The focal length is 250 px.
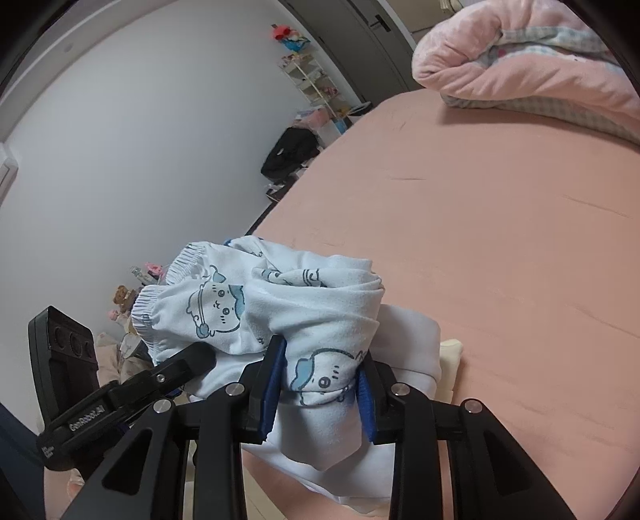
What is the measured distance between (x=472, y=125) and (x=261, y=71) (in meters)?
2.242

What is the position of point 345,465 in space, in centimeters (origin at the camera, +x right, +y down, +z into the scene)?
(1.8, 12.0, 12.4)

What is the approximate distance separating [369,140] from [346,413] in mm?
928

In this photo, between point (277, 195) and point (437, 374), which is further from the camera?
point (277, 195)

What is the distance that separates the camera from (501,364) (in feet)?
0.698

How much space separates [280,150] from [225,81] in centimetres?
92.7

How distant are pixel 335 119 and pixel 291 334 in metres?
2.635

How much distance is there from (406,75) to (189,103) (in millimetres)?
2060

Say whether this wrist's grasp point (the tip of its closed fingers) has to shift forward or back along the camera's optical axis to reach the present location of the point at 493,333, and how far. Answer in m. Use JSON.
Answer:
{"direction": "forward", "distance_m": 0.110}

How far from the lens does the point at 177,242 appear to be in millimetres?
1810

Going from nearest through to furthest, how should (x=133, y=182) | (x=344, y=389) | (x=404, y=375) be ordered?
(x=344, y=389)
(x=404, y=375)
(x=133, y=182)

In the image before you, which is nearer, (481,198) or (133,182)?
(481,198)

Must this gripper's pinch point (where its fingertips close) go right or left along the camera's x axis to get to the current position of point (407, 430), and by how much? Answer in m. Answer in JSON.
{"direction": "right", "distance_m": 0.026}

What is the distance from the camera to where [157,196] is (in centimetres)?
161.5

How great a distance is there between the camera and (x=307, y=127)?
1953mm

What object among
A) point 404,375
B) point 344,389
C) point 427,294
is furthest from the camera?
point 427,294

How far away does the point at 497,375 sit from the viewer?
20.8 cm

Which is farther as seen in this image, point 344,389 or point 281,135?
point 281,135

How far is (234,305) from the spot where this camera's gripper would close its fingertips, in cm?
5.6

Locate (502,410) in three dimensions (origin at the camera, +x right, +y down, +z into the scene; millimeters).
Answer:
(201, 144, 182)

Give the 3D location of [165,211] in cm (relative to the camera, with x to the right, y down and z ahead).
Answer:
(-126.1, -55.2, 168.7)

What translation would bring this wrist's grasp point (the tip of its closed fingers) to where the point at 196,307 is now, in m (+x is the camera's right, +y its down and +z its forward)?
(-0.079, -0.018, 0.014)

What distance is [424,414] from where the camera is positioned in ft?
0.218

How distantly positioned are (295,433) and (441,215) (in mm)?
424

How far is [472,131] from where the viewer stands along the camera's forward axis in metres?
0.495

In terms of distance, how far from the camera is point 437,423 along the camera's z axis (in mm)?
66

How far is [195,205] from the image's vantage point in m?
1.824
